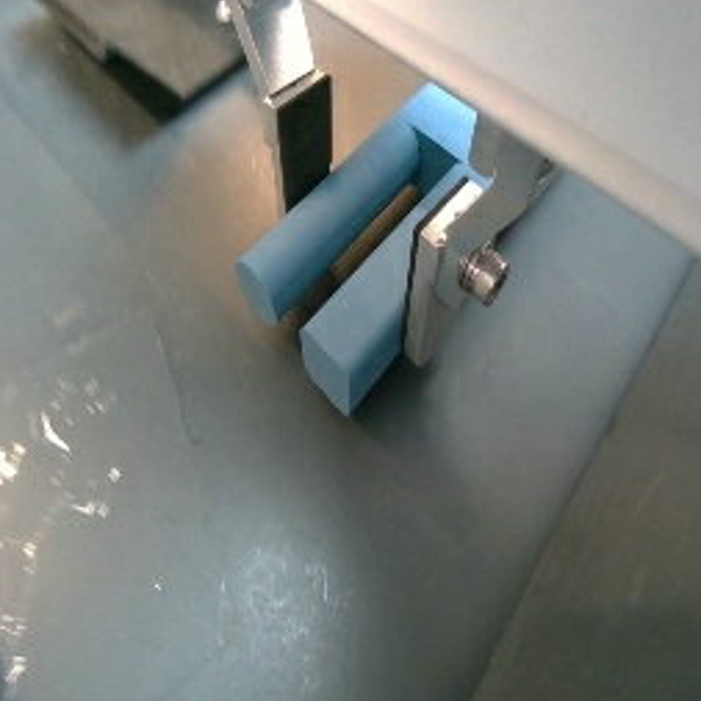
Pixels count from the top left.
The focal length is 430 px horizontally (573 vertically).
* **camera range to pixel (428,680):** 0.112 m
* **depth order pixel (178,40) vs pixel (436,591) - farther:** Pixel (178,40)
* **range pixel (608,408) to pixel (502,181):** 0.083 m
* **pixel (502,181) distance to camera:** 0.097 m
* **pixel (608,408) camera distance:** 0.145 m
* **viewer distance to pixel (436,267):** 0.109 m
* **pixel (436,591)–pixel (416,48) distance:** 0.102 m
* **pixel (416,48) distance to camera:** 0.080 m
